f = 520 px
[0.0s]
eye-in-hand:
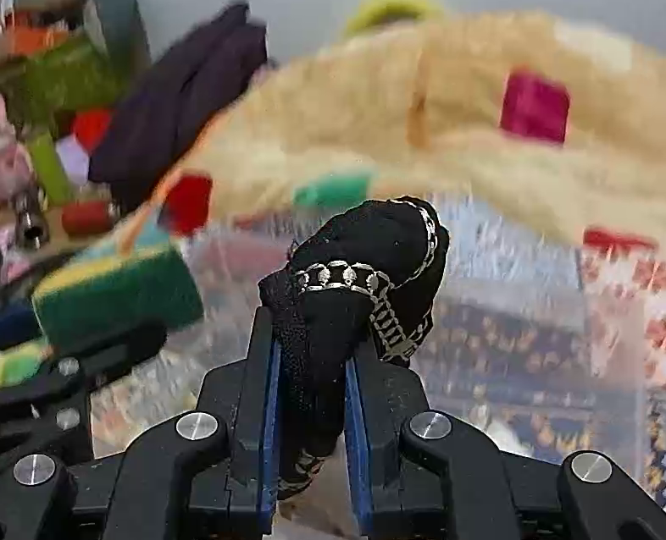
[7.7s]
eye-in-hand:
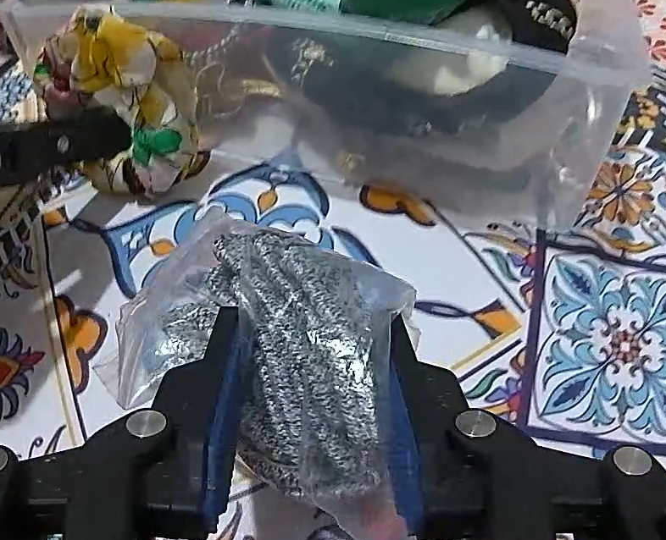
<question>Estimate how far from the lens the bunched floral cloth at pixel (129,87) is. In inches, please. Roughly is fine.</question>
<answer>7 inches.</answer>
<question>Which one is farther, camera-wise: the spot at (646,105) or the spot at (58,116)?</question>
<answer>The spot at (646,105).</answer>
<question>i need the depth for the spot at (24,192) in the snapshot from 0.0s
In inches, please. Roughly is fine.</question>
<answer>39 inches.</answer>
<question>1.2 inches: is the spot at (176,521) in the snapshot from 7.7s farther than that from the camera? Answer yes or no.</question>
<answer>Yes.</answer>
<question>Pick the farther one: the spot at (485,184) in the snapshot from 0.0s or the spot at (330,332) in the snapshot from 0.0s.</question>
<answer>The spot at (485,184) in the snapshot from 0.0s.</answer>
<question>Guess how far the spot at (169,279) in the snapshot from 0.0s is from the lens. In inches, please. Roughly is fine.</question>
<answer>8 inches.</answer>
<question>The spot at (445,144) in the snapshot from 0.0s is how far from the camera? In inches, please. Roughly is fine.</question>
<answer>23 inches.</answer>
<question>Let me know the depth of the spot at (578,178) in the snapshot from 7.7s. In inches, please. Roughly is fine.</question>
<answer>6 inches.</answer>
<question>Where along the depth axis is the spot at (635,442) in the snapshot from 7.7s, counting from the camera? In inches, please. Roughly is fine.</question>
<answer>5 inches.</answer>
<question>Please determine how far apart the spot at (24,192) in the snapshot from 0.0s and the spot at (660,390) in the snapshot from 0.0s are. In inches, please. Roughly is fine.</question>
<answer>46 inches.</answer>
